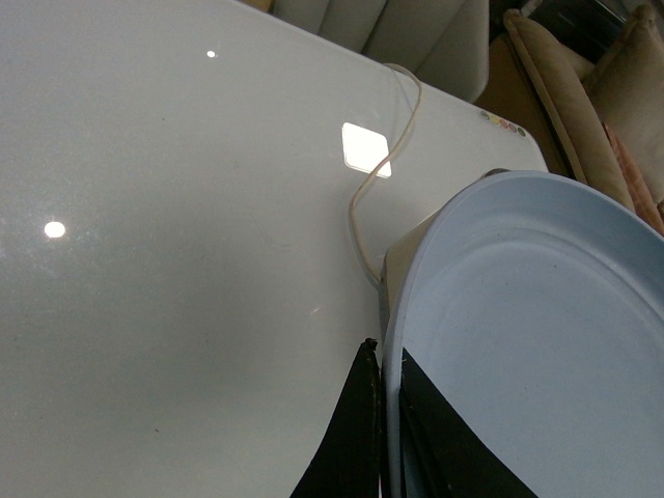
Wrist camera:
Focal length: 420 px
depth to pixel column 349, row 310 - 453 millimetres.
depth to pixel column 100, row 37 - 461 millimetres.
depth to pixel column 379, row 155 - 606 millimetres.
